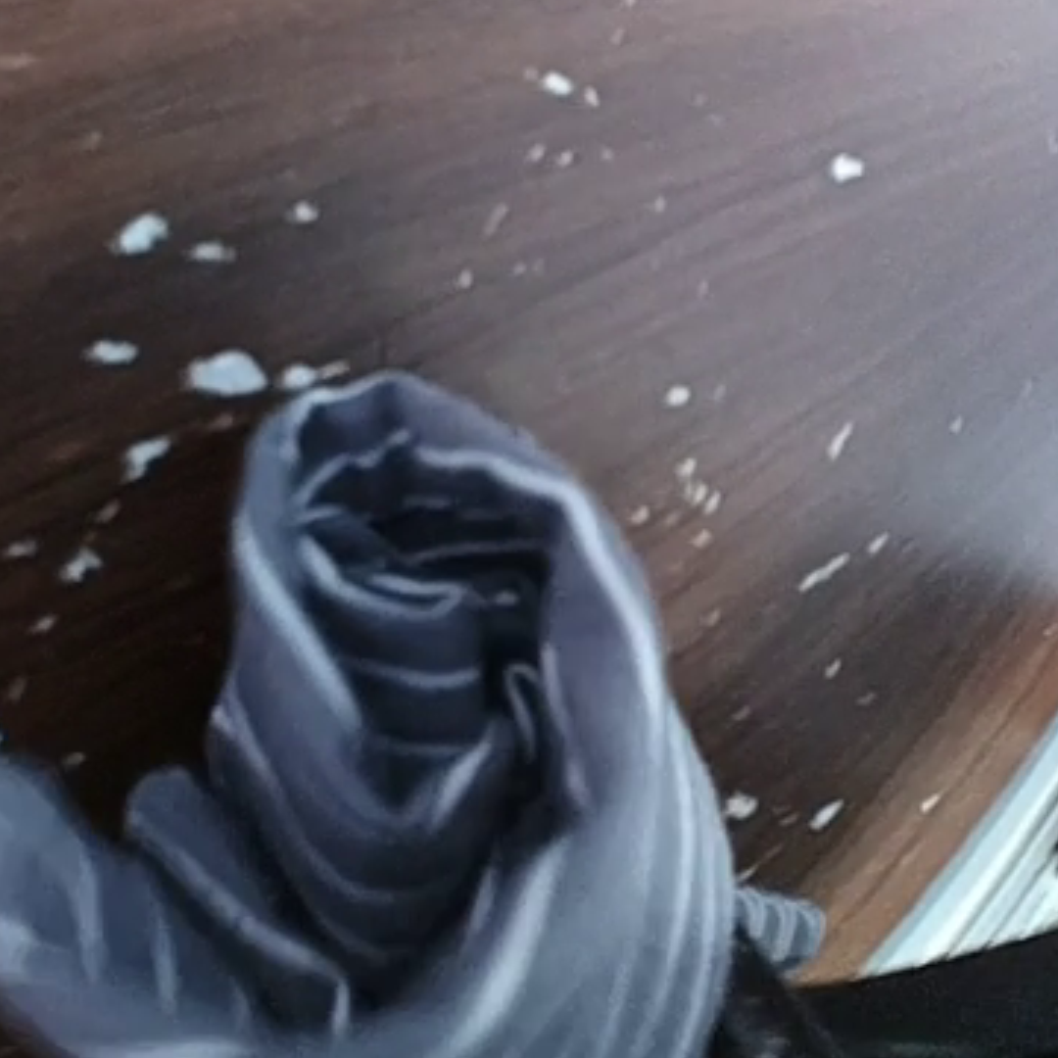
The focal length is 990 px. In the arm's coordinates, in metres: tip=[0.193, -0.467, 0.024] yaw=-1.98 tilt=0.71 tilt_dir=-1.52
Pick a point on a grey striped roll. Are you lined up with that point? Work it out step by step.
Grey striped roll: pixel (439, 889)
Spot straight below the gripper: (445, 944)
Gap right in the image ≈ -0.008 m
Gap up in the image ≈ 0.017 m
Image right, in the arm's axes = (cos(yaw), sin(yaw)) = (cos(-1.98), sin(-1.98)) = (-0.398, -0.917)
Image up, in the arm's axes = (-sin(yaw), cos(yaw)) = (0.917, -0.398)
Move = gap right × image right + gap up × image up = -0.008 × (-0.398, -0.917) + 0.017 × (0.917, -0.398) = (0.019, 0.001) m
Goal = tip + move = (0.193, -0.467) + (0.019, 0.001) = (0.212, -0.466) m
Length of the move = √(0.019² + 0.001²) = 0.019 m
Lined up (within 0.02 m)? 0.019 < 0.02, so yes
